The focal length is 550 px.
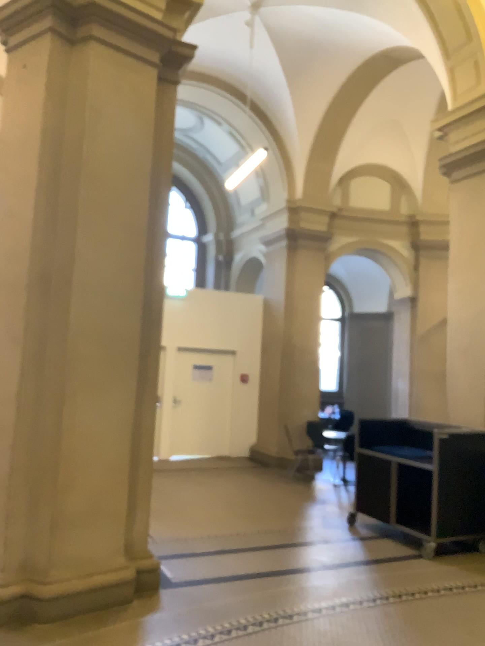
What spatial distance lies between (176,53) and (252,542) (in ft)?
14.0

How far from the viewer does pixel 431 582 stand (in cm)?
436

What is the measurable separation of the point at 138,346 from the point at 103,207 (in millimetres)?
1033

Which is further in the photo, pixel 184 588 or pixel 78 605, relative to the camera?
pixel 184 588

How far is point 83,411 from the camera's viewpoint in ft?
12.3

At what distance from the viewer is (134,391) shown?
13.1ft

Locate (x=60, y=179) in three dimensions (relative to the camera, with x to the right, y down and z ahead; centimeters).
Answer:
(-125, -95, 378)

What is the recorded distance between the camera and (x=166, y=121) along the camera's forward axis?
4367 millimetres

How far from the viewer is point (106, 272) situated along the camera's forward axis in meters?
3.91

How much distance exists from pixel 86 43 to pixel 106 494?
10.5ft

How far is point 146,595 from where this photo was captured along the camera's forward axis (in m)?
3.85

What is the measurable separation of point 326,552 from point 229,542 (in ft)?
2.83

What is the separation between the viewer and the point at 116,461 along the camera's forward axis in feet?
12.8

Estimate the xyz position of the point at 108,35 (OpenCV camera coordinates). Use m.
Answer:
(-0.96, -2.03, 3.93)

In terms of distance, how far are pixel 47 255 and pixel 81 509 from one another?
5.77 ft

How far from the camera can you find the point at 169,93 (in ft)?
14.6

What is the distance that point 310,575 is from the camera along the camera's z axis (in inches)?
172

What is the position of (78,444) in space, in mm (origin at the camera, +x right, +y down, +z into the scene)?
(-1114, 876, 3723)

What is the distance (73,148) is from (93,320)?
3.94ft
